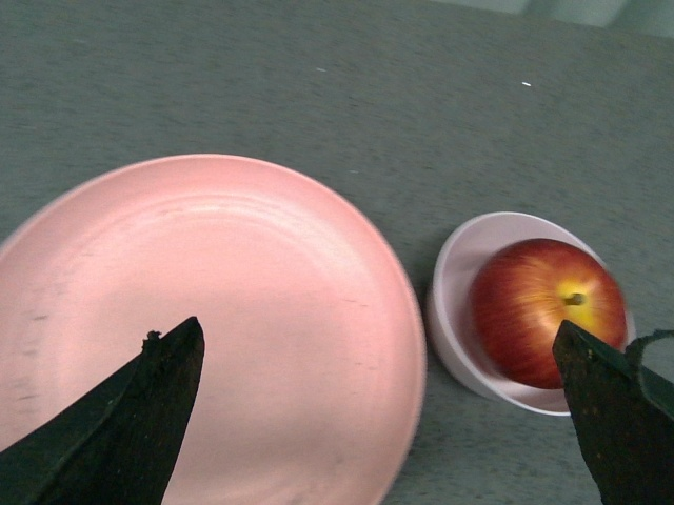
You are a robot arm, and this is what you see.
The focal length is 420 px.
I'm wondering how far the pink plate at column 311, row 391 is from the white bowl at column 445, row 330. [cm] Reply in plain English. Roughly 8.0 centimeters in a straight line.
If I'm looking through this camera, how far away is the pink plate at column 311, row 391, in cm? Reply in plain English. 22.8 centimeters from the camera.
